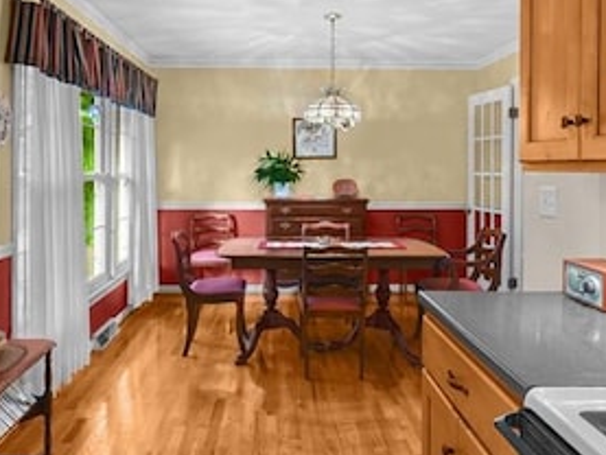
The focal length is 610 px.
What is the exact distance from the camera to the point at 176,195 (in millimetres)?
6274

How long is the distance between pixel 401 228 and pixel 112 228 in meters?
2.95

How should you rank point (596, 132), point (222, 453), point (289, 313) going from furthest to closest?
point (289, 313) → point (222, 453) → point (596, 132)

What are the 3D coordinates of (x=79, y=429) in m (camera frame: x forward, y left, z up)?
(3.16, 1.13, -1.00)

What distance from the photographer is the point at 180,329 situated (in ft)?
16.7

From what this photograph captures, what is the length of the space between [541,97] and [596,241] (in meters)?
0.64

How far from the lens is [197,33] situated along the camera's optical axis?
499 cm

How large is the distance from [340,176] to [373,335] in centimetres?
203

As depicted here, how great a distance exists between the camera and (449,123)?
6371 millimetres

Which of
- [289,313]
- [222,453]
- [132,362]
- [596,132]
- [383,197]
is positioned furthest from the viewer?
[383,197]

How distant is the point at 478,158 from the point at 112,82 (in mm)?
3608

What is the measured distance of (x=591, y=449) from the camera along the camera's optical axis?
0.95 m

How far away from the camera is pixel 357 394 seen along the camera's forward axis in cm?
368

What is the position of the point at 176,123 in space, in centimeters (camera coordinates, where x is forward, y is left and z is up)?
(621, 131, 109)

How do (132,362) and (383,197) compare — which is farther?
(383,197)

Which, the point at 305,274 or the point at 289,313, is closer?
the point at 305,274

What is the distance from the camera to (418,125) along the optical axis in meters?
6.37

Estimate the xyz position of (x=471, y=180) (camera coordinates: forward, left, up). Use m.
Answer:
(6.30, -1.71, 0.51)

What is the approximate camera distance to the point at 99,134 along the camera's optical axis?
4.70m

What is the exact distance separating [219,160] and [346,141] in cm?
133

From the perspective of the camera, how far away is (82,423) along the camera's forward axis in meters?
3.24

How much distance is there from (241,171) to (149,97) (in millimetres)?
1230
